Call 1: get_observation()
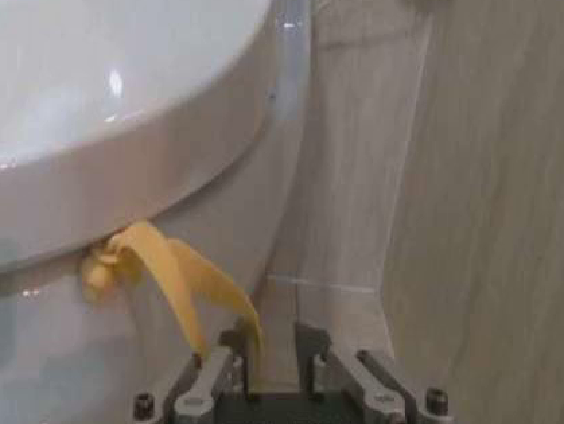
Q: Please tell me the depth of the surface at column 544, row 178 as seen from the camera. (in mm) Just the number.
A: 418
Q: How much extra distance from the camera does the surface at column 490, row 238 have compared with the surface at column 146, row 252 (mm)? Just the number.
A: 316
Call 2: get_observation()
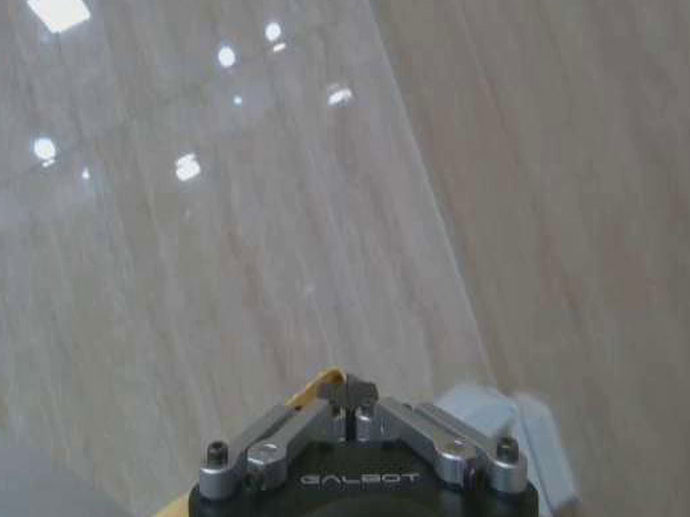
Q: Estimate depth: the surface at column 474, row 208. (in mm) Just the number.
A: 536
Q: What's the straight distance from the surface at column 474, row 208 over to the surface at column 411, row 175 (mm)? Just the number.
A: 134
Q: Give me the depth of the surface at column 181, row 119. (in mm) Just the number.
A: 656
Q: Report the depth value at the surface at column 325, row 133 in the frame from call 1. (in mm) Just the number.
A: 749
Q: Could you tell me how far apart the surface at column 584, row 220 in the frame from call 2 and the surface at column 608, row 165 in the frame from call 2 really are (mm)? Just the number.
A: 48
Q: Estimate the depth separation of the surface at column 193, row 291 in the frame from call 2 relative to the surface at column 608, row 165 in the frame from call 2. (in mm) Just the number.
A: 326
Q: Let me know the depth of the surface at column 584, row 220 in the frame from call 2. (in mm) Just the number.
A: 338
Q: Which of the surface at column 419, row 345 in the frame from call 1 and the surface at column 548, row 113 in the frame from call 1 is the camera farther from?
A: surface at column 419, row 345 in the frame from call 1
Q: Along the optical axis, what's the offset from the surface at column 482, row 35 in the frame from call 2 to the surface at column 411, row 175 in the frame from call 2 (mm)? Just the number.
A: 242
